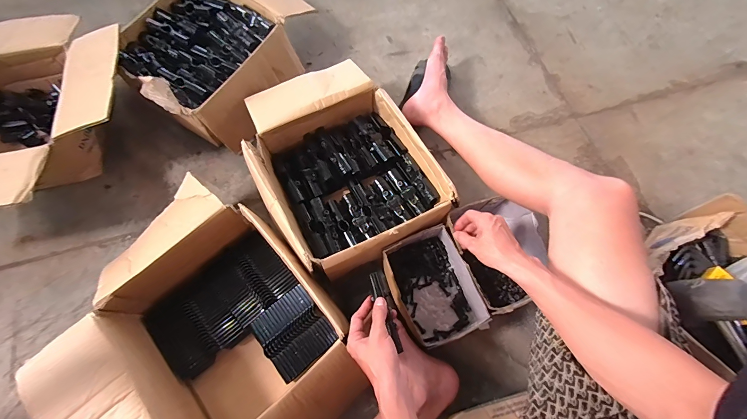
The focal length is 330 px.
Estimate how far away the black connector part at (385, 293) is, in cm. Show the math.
Opposite edges: (373, 272), (402, 352)
Real size ~ 13.9 cm
Size in pixels = sqrt((402 - 373)**2 + (352 - 272)**2) = 85 px
Depth = focal length * real size / size in pixels = 330 * 13.9 / 85 = 54.0 cm
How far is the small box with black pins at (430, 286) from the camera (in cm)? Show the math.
Opposite edges: (409, 236), (459, 338)
Real size ~ 22.5 cm
Size in pixels = sqrt((459 - 409)**2 + (338 - 236)**2) = 114 px
Depth = focal length * real size / size in pixels = 330 * 22.5 / 114 = 65.1 cm
